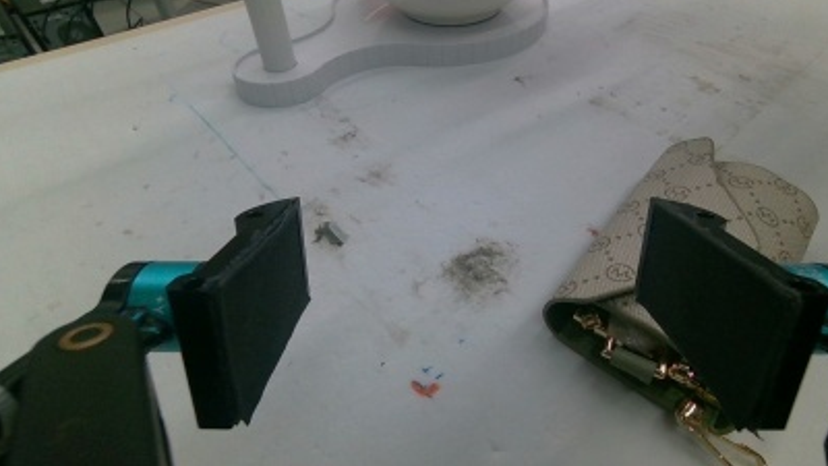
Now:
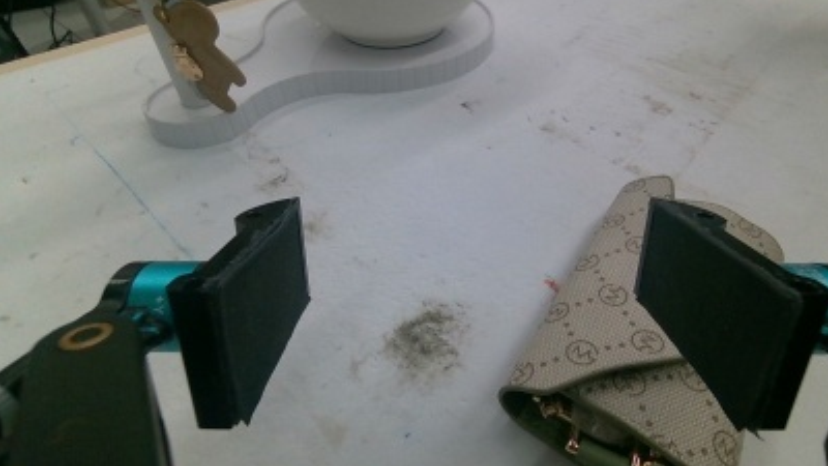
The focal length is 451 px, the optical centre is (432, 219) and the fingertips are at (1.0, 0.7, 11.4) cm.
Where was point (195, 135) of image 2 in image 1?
[276, 95]
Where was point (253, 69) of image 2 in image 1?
[325, 41]
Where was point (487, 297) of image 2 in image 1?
[534, 239]
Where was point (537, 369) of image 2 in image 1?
[579, 284]
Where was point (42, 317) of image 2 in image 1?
[157, 233]
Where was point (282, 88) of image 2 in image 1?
[351, 58]
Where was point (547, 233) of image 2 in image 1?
[592, 189]
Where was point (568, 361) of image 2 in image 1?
[607, 279]
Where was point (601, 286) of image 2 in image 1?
[640, 224]
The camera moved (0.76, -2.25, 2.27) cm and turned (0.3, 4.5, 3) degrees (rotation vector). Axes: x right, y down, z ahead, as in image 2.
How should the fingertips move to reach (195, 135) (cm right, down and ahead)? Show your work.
In image 1: (276, 95)
Lens distortion: small
Without the rotation = (276, 95) rotated by (-0.3, -4.5, -3) degrees = (229, 103)
Parallax in x = 229 - 195 = 34 px
Pixels from centre = 229 - 432 = -203 px
Depth = (focal length × move right - pixels from centre × move ahead) / parallax = (451 × 0.76 - (-203) × 2.27) / 34 = (342.76 - (-460.81)) / 34 = 803.57 / 34 = 23.6 cm
Right of the camera = (x - centre x) × depth / focal length = (195 - 432) × 23.6 / 451 = -12.4 cm
Down from the camera = (y - centre y) × depth / focal length = (135 - 219) × 23.6 / 451 = -4.4 cm
From the fingertips = (right, down, depth) - fingertips = (-12.4, -4.4, 23.6) - (1.0, 0.7, 11.4) = (-13.4, -5.1, 12.2) cm
Between the fingers? no
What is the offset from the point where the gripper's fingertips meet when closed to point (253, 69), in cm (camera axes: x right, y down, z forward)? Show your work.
In image 1: (325, 41)
Lens distortion: small
Without the rotation = (325, 41) rotated by (-0.3, -4.5, -3) degrees = (278, 47)
Parallax in x = 278 - 253 = 25 px
Pixels from centre = 278 - 432 = -154 px
Depth = (focal length × move right - pixels from centre × move ahead) / parallax = (451 × 0.76 - (-154) × 2.27) / 25 = (342.76 - (-349.58)) / 25 = 692.34 / 25 = 27.7 cm
Right of the camera = (x - centre x) × depth / focal length = (253 - 432) × 27.7 / 451 = -11.0 cm
Down from the camera = (y - centre y) × depth / focal length = (69 - 219) × 27.7 / 451 = -9.2 cm
From the fingertips = (right, down, depth) - fingertips = (-11.0, -9.2, 27.7) - (1.0, 0.7, 11.4) = (-12.0, -9.9, 16.3) cm
Between the fingers? no
